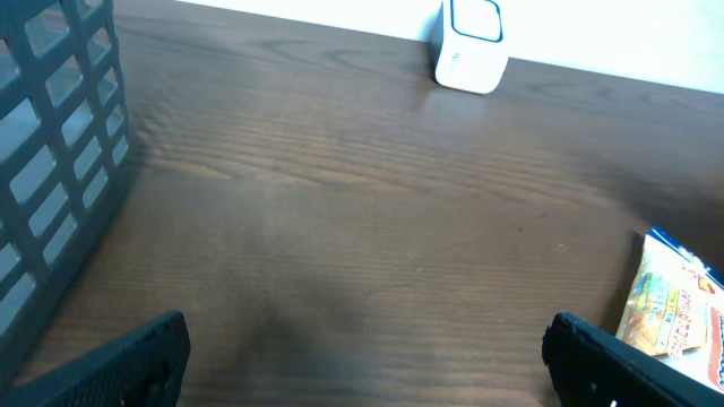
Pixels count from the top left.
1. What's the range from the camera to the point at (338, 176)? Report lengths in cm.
Somewhere near 33.1cm.
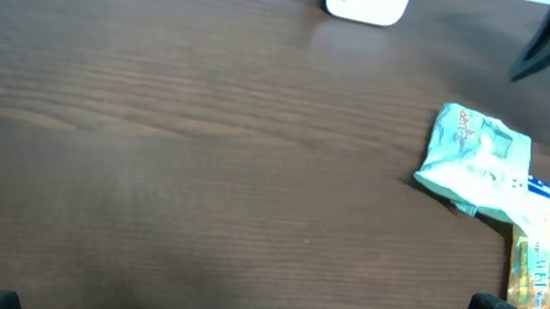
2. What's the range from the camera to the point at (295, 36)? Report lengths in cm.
Somewhere near 45.1cm.
